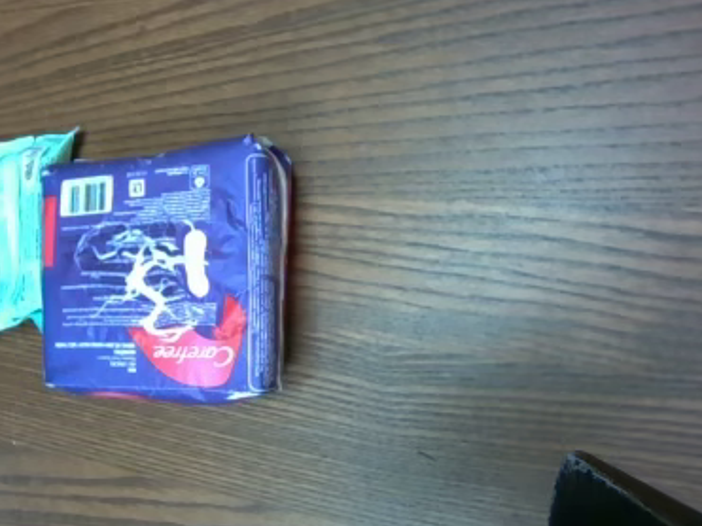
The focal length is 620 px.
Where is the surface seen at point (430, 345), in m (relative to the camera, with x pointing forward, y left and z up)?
(0.309, -0.037, -0.040)

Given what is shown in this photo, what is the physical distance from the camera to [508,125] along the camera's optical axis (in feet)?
1.01

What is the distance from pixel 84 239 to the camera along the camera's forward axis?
0.29 meters

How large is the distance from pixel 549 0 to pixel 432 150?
8.7cm

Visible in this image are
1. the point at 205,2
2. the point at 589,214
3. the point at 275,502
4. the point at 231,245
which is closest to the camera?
the point at 231,245

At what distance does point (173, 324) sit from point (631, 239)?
8.21 inches

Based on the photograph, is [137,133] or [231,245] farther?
[137,133]

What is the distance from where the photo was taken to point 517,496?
29.6cm

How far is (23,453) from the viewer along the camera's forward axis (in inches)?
14.16

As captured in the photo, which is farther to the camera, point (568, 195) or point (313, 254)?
point (313, 254)

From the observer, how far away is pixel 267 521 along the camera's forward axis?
0.32 m

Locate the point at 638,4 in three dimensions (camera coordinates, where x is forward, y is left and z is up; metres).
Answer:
(0.298, -0.127, 0.117)

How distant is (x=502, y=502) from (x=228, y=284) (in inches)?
6.36

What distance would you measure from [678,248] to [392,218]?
12.3 cm

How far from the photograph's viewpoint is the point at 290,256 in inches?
12.90

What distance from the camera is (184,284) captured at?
0.28 metres

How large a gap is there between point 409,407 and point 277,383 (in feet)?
0.22

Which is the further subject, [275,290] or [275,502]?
[275,502]

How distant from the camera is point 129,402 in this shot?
0.34 metres

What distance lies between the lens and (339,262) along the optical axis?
32.2cm

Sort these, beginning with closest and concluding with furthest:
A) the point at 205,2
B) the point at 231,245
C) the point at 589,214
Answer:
the point at 231,245, the point at 589,214, the point at 205,2

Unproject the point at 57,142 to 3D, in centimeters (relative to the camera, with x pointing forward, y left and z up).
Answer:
(35.0, 17.8, 7.3)

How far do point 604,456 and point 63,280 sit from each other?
26.6 cm
